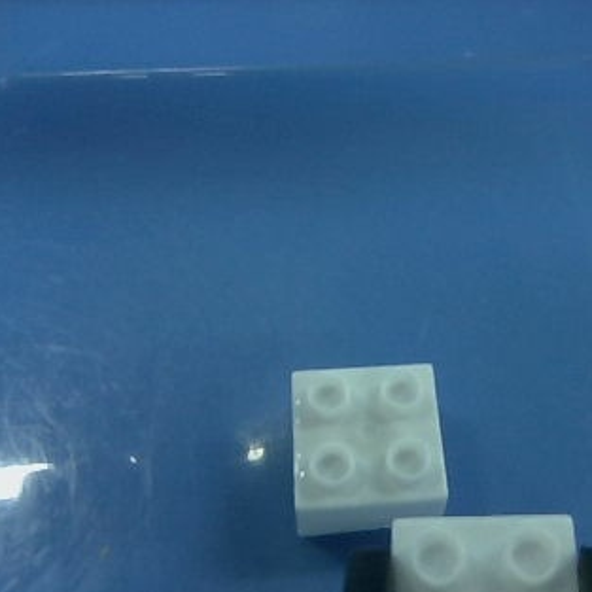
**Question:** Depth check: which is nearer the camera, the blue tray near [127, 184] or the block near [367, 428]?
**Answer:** The nearer one is the block.

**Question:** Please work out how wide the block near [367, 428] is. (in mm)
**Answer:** Looks like 31 mm.

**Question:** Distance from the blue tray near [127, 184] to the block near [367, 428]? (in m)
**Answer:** Roughly 0.108 m.

